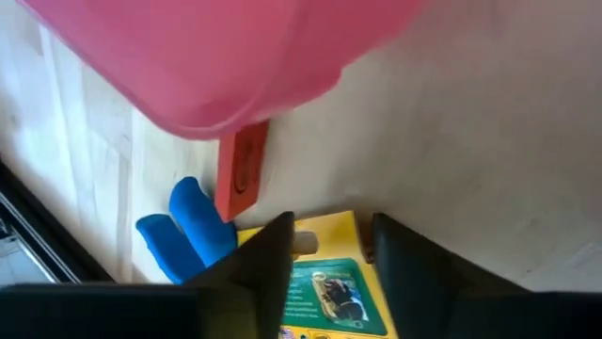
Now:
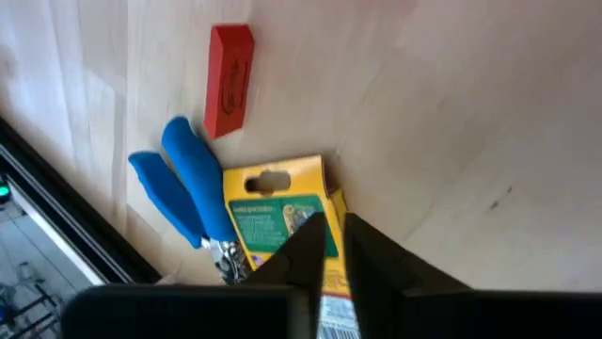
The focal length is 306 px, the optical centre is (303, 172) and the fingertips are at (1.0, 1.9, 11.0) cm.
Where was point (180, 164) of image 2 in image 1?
[189, 229]
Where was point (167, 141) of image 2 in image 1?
[175, 205]
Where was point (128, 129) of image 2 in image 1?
[133, 191]
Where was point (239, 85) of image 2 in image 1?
[253, 163]
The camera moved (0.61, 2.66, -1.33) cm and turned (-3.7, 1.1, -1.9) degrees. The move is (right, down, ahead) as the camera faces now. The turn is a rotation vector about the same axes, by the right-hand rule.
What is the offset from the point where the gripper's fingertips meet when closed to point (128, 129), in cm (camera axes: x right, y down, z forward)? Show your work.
In image 1: (133, 191)
Lens distortion: small
With the camera's turn undone = (133, 191) rotated by (3.7, -1.1, 1.9) degrees = (125, 166)
Shift in y = 166 - 129 = 37 px
Pixels from centre = 166 - 172 = -6 px
Depth = (focal length · move down - pixels from centre · move ahead) / shift = (306 · 2.66 - (-6) · (-1.33)) / 37 = (813.96 - 7.98) / 37 = 805.98 / 37 = 21.8 cm
Right of the camera = (x - centre x) · depth / focal length = (128 - 303) · 21.8 / 306 = -12.5 cm
Down from the camera = (y - centre y) · depth / focal length = (129 - 172) · 21.8 / 306 = -3.1 cm
Offset = (right, down, depth) - fingertips = (-12.5, -3.1, 21.8) - (1.0, 1.9, 11.0) = (-13.5, -5.0, 10.8) cm
Would closing now pinch that exact spot? no
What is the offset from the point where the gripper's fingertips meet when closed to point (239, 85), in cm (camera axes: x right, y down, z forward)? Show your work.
In image 1: (253, 163)
Lens distortion: small
With the camera's turn undone = (253, 163) rotated by (3.7, -1.1, 1.9) degrees = (247, 141)
Shift in y = 141 - 85 = 56 px
Pixels from centre = 141 - 172 = -31 px
Depth = (focal length · move down - pixels from centre · move ahead) / shift = (306 · 2.66 - (-31) · (-1.33)) / 56 = (813.96 - 41.23) / 56 = 772.73 / 56 = 13.8 cm
Right of the camera = (x - centre x) · depth / focal length = (239 - 303) · 13.8 / 306 = -2.9 cm
Down from the camera = (y - centre y) · depth / focal length = (85 - 172) · 13.8 / 306 = -3.9 cm
Offset = (right, down, depth) - fingertips = (-2.9, -3.9, 13.8) - (1.0, 1.9, 11.0) = (-3.9, -5.8, 2.8) cm
Would closing now pinch that exact spot? no
